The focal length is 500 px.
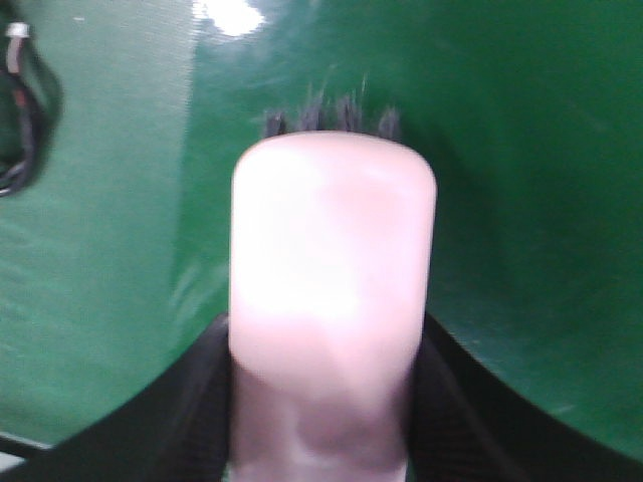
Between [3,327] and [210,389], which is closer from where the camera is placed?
[210,389]

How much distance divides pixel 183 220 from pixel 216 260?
0.82 inches

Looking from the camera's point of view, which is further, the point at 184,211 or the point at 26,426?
the point at 26,426

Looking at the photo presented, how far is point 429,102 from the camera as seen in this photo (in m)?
0.166

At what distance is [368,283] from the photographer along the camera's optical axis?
98mm

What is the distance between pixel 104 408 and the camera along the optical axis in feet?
0.777

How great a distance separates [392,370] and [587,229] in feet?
0.369

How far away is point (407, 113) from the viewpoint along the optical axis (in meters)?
0.168

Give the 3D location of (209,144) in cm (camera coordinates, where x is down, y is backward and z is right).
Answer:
(-3.0, -18.2, -4.1)

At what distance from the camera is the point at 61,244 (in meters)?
0.205

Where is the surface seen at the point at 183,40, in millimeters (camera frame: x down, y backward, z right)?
(-63, -169, -47)

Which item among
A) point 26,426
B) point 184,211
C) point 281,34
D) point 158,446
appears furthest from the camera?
point 26,426

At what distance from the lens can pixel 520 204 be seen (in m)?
0.176

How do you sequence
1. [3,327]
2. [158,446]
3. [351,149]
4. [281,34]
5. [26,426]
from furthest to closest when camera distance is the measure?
[26,426]
[3,327]
[281,34]
[351,149]
[158,446]

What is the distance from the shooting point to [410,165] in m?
0.100

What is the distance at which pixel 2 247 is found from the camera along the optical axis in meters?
0.209

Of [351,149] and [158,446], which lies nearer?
[158,446]

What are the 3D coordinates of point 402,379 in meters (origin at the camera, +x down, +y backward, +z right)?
(0.032, -0.103, 0.017)

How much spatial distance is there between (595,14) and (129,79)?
153 millimetres

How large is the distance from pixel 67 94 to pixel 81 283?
7.9cm

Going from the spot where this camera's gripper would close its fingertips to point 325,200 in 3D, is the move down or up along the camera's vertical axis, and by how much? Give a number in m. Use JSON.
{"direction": "up", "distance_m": 0.035}

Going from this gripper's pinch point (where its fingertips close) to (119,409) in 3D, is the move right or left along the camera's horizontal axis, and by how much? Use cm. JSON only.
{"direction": "left", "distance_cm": 3.1}

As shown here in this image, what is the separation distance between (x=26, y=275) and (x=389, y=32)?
0.582 ft

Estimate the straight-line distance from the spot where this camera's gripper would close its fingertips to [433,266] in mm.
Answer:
82

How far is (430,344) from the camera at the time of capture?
9.8 centimetres

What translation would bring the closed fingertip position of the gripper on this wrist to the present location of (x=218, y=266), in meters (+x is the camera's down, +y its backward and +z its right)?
(-0.013, -0.081, -0.042)

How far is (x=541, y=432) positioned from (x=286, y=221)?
2.14 inches
